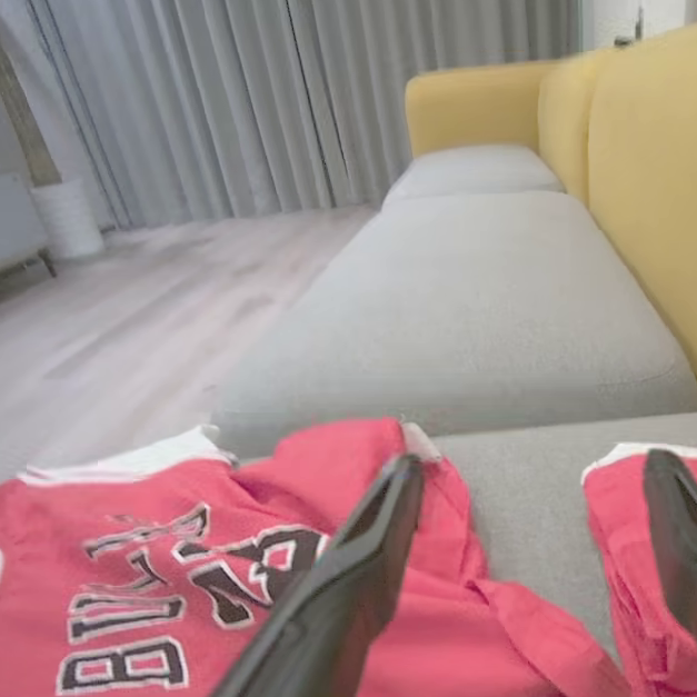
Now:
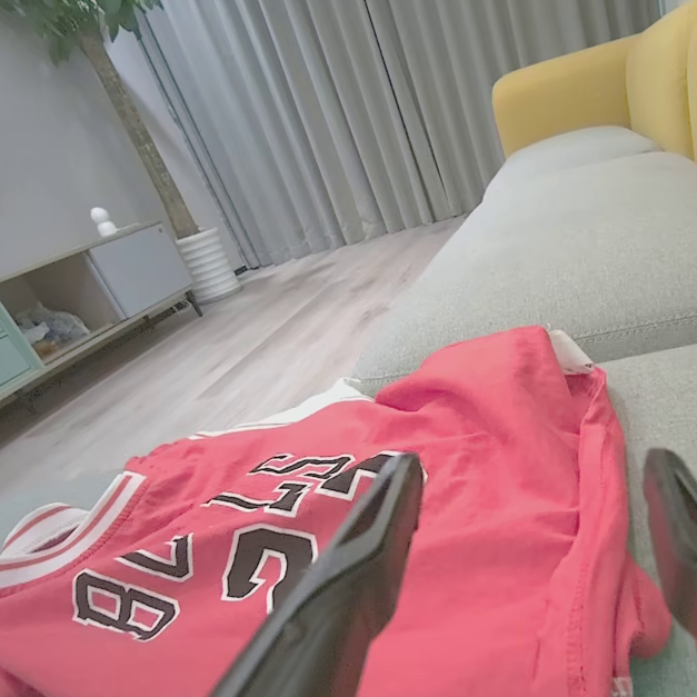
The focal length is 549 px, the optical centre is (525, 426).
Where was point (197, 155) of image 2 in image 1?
[67, 95]
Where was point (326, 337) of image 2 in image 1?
[199, 323]
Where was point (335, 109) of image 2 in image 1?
[234, 72]
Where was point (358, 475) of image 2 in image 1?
[195, 573]
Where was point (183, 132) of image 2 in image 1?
[54, 68]
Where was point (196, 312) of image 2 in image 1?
[49, 272]
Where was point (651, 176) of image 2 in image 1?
[543, 222]
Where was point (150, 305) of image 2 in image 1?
out of view
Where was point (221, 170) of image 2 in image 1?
[95, 116]
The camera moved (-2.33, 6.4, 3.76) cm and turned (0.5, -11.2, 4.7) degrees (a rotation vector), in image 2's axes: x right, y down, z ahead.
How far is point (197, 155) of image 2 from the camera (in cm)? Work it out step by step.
Match in image 1: (67, 95)
Lens distortion: too large to triangulate
Depth by eye ≈ 334.9 cm
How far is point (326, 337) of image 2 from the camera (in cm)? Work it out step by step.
Match in image 1: (199, 323)
Lens distortion: small
With the camera's turn undone = (199, 323) rotated by (-0.5, 11.2, -4.7) degrees = (325, 357)
Disparity in y = 357 - 337 = 20 px
Pixels from centre = 357 - 426 = -69 px
Depth = (focal length × move down - pixels from centre × move ahead) / disparity = (549 × 6.4 - (-69) × 3.76) / 20 = (3513.6 - (-259.44)) / 20 = 3773.04 / 20 = 188.7 cm
